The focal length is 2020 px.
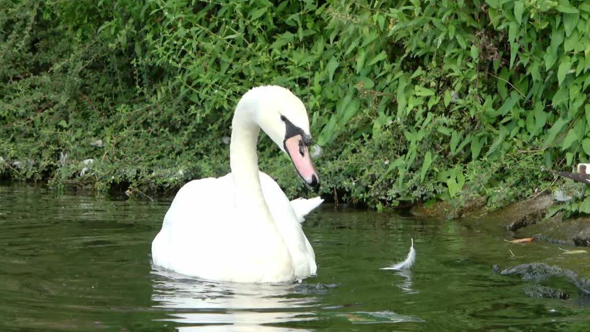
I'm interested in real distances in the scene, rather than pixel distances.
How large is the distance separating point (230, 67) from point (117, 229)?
15.5 feet

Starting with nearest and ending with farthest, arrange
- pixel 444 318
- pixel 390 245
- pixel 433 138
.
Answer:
pixel 444 318 → pixel 390 245 → pixel 433 138

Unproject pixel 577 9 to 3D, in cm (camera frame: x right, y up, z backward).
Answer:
(187, 104, -1341)

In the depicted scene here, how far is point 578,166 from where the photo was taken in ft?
44.4

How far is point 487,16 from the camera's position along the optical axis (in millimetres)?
15264

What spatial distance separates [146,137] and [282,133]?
975 centimetres

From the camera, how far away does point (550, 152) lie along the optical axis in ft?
48.6

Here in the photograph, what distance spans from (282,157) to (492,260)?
5.58 metres

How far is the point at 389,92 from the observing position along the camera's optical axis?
53.2 ft

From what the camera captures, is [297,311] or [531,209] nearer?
[297,311]

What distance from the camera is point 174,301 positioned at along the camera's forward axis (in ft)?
29.9

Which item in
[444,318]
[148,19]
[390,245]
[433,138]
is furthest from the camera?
[148,19]

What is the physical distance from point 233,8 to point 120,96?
3525mm

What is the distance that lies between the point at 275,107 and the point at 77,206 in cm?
677

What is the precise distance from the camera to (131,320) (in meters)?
8.25

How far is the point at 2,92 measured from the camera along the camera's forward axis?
70.7 feet

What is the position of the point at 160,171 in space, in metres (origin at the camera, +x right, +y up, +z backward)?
(-1.20, -0.05, -18.06)

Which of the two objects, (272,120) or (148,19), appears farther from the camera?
(148,19)

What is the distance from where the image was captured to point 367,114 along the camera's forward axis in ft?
53.0

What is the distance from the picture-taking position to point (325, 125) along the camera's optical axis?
1719 centimetres

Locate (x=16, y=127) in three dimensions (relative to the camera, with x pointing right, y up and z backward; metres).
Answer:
(-2.83, 0.40, -20.58)

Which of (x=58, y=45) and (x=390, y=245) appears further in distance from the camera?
(x=58, y=45)

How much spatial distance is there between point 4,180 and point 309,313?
12215 mm
